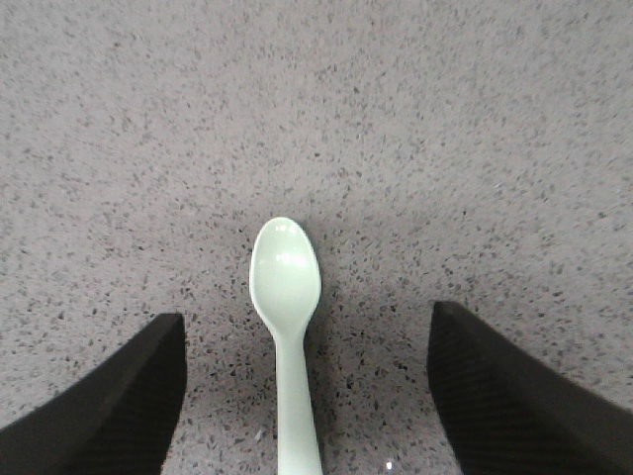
> distance camera the surface at (179, 247)
Answer in a sentence.
From the viewpoint of this photo, the surface at (179, 247) is 25.0 cm away.
> How much distance separates the camera from the surface at (274, 318)? Answer in a sentence.
The camera is separated from the surface at (274, 318) by 22.5 cm.
> Estimate the distance that separates the surface at (396, 313) and the surface at (234, 142). Answer in a sentence.
The surface at (234, 142) lies at a distance from the surface at (396, 313) of about 12.5 cm.
> distance camera the surface at (578, 312)
Answer in a sentence.
Looking through the camera, the surface at (578, 312) is about 22.7 cm away.
